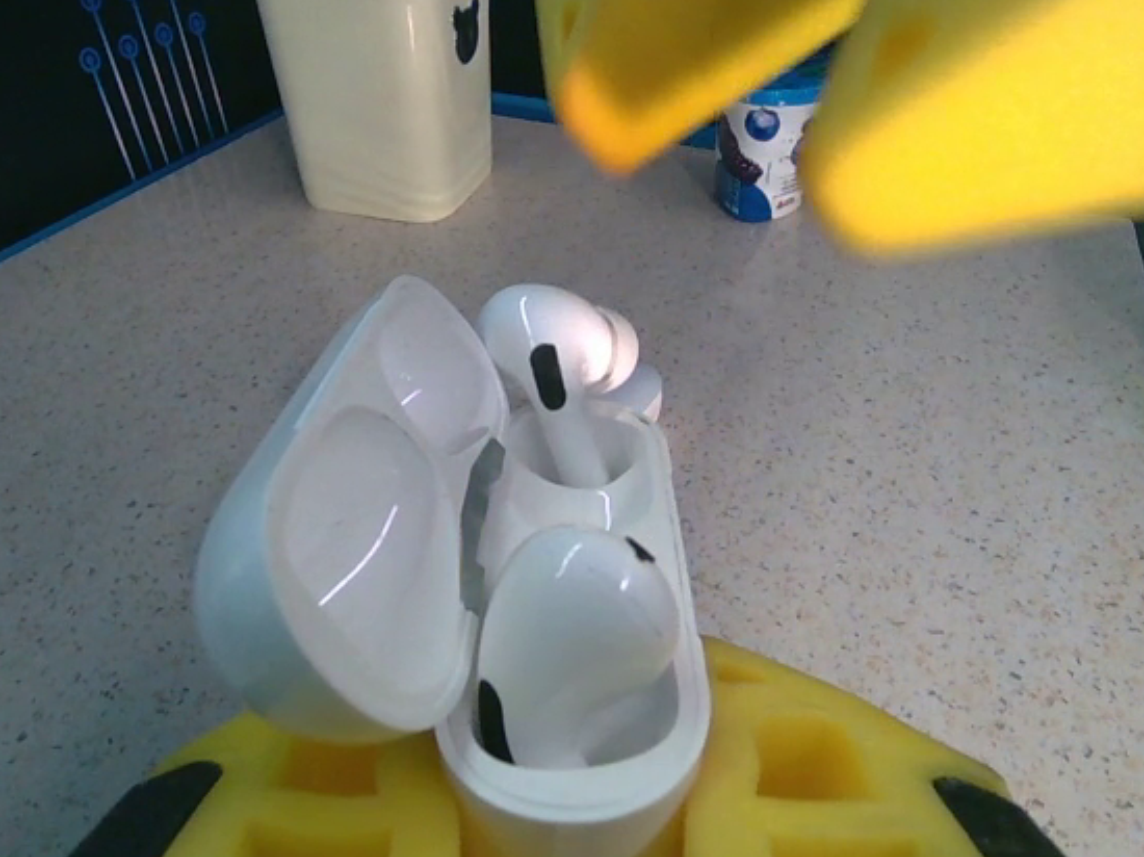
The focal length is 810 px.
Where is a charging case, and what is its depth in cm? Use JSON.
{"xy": [371, 523], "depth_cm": 6.1}
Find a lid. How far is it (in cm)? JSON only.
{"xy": [329, 606], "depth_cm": 5.1}
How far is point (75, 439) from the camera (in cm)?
40.0
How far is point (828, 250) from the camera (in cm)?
54.6
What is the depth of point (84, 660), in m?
0.30
